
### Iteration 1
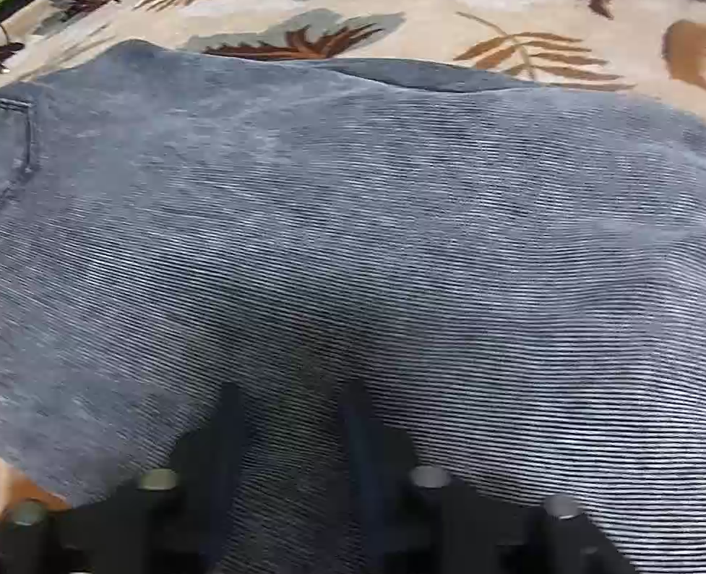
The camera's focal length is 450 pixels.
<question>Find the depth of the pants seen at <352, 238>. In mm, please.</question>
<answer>The estimated depth of the pants seen at <352, 238> from the camera is 140 millimeters.</answer>
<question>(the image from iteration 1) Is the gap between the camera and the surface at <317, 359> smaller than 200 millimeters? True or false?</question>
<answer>True</answer>
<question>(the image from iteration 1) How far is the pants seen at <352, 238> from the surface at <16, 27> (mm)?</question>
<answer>The Euclidean distance from the pants seen at <352, 238> to the surface at <16, 27> measures 566 millimeters.</answer>

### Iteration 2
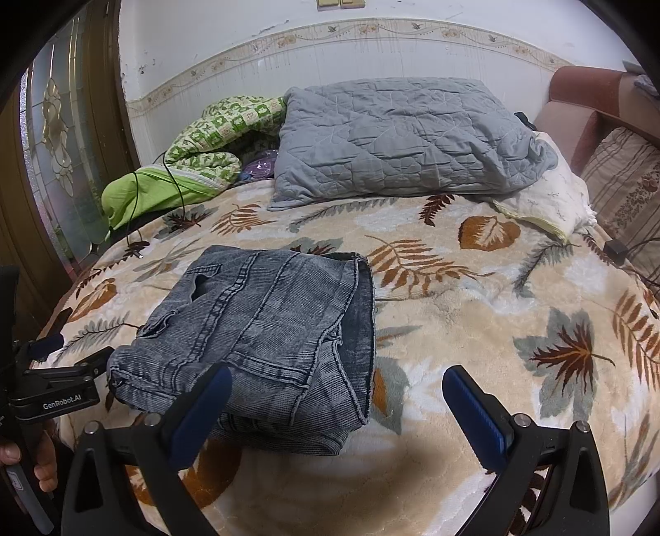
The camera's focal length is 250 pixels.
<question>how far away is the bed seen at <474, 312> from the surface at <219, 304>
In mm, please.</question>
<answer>The distance separating the surface at <219, 304> and the bed seen at <474, 312> is roughly 230 millimeters.</answer>
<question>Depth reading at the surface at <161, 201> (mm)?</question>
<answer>The range from the camera to the surface at <161, 201> is 501 millimeters.</answer>
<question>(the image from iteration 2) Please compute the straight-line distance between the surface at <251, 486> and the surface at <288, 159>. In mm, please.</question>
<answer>Between the surface at <251, 486> and the surface at <288, 159>, the distance is 548 millimeters.</answer>
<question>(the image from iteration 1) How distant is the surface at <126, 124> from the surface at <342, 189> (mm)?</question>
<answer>The Euclidean distance from the surface at <342, 189> to the surface at <126, 124> measures 123 millimeters.</answer>
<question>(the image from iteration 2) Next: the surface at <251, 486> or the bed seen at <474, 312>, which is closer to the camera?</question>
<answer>For the surface at <251, 486> versus the bed seen at <474, 312>, closer to the camera is the surface at <251, 486>.</answer>
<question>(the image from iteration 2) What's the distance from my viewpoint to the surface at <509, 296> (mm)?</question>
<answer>From the lens, the surface at <509, 296> is about 244 millimeters away.</answer>
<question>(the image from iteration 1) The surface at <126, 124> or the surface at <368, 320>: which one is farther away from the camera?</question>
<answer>Given the surface at <126, 124> and the surface at <368, 320>, the farther one from the lens is the surface at <126, 124>.</answer>
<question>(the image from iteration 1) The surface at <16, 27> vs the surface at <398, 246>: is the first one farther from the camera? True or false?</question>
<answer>True</answer>
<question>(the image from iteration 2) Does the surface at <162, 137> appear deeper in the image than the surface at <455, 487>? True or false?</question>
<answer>True</answer>
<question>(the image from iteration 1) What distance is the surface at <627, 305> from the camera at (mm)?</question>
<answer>The camera's distance to the surface at <627, 305> comes out to 116 millimeters.</answer>
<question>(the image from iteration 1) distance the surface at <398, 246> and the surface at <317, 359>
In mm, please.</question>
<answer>The 3D distance between the surface at <398, 246> and the surface at <317, 359> comes to 42 millimeters.</answer>
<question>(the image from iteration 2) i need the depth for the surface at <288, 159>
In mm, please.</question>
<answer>In camera coordinates, the surface at <288, 159> has a depth of 484 millimeters.</answer>
